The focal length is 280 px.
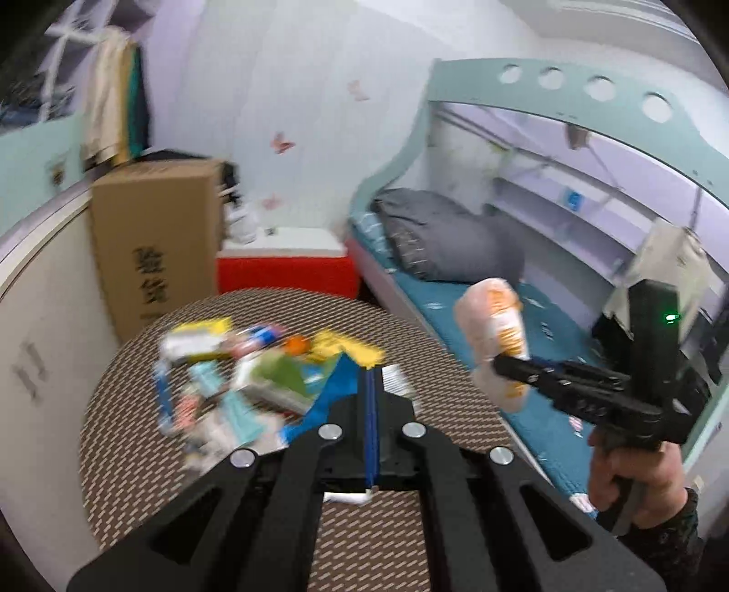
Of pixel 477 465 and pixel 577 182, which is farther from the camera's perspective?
pixel 577 182

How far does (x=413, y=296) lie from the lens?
1199mm

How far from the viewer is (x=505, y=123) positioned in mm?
1218

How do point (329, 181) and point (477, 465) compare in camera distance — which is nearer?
point (477, 465)

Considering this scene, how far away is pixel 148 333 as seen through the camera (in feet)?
1.043

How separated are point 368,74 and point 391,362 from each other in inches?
61.75

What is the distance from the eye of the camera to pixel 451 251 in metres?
1.298

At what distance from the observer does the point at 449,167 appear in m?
1.737

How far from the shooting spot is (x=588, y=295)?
1.365m

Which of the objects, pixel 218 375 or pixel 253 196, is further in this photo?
pixel 253 196

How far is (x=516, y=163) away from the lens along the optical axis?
1785mm

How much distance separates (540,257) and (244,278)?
1883 mm

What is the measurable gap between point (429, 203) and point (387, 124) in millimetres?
553

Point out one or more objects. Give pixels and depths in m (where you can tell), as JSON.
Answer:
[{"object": "blue snack wrapper", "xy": [337, 392]}, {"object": "tall cardboard box", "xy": [155, 242], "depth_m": 0.681}, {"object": "red-sided bench", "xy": [285, 269], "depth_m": 1.350}]

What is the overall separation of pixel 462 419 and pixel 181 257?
2.949 feet

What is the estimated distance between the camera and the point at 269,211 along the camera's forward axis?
1.479m

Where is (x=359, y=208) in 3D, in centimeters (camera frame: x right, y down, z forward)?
(-5.2, -58.8, 166.2)

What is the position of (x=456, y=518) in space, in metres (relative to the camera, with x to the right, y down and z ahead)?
(0.019, 0.046, 0.045)
